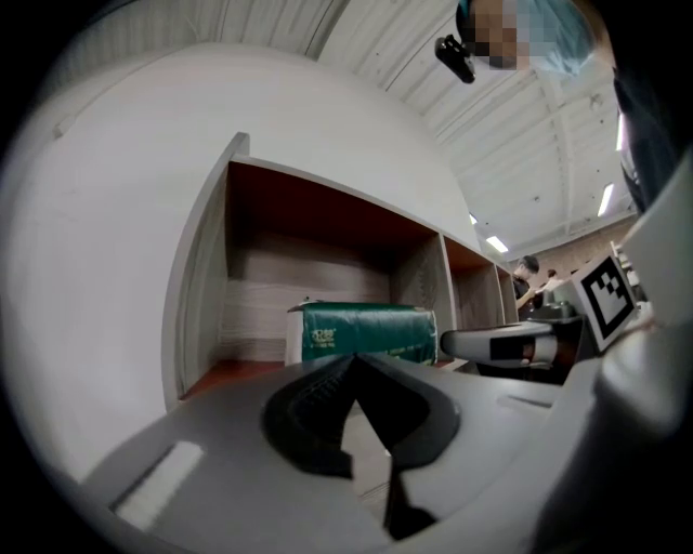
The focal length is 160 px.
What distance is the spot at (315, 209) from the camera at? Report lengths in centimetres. 20 cm
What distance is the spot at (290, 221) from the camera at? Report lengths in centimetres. 23 cm
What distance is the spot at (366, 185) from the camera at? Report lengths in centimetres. 40 cm
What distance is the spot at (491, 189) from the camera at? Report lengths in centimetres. 158 cm
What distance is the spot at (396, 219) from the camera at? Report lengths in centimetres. 22 cm
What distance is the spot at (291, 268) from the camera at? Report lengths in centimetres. 26 cm
